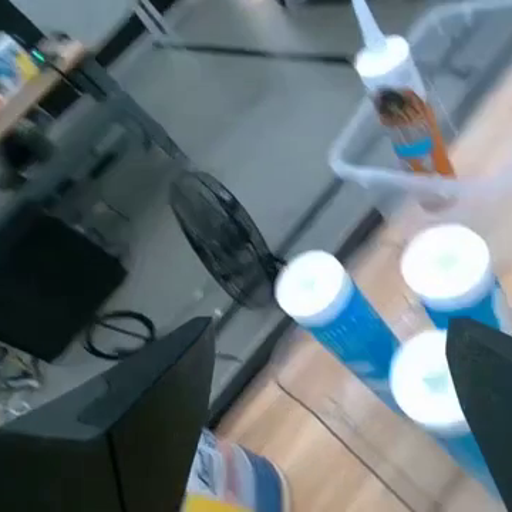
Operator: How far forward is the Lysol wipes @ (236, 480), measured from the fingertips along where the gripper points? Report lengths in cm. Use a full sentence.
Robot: Depth-wise, along the approach, the Lysol wipes @ (236, 480) lies in front of the fingers by 20cm.
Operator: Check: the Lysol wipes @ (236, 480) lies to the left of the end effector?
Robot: Yep
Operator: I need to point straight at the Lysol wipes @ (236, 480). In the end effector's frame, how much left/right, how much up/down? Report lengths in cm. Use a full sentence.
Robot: To line the gripper up with the Lysol wipes @ (236, 480) in its own frame, it should move 6cm to the left and 25cm down.
